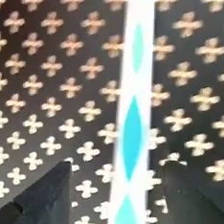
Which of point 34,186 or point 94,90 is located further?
point 94,90

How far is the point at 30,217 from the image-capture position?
6.5cm

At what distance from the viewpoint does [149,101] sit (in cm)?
10.6

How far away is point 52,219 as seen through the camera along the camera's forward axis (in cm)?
7.4

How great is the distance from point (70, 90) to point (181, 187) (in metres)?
0.052

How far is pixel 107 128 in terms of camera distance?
112mm

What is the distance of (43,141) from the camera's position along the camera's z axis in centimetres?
12.1

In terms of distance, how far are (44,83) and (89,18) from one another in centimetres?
3.0

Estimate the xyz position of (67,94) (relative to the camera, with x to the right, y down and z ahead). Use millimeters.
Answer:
(-17, -7, 115)

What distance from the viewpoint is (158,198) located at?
0.363 ft

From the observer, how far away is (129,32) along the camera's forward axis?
104 millimetres

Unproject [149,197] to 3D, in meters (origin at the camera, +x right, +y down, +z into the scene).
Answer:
(0.013, 0.031, 0.111)

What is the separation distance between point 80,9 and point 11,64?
35 millimetres

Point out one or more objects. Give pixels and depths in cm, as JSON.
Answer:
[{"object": "white stick", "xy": [126, 201], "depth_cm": 11.3}]

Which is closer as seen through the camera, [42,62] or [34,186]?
[34,186]

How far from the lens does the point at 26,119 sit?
122mm

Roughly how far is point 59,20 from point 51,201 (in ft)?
0.218
